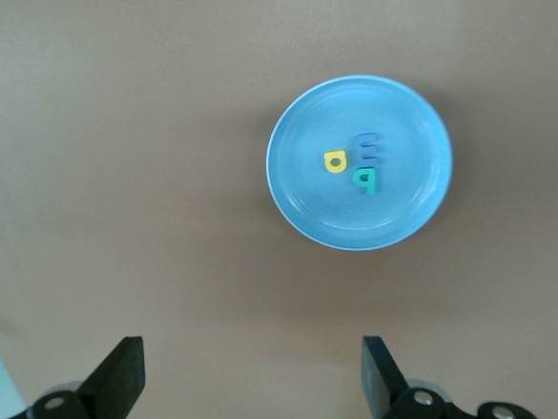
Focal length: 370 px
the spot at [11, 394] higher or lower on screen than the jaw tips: lower
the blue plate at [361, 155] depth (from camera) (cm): 41
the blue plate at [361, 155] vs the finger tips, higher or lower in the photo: higher
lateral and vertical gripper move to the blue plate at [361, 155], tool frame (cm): right 10; up 9
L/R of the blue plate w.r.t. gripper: right
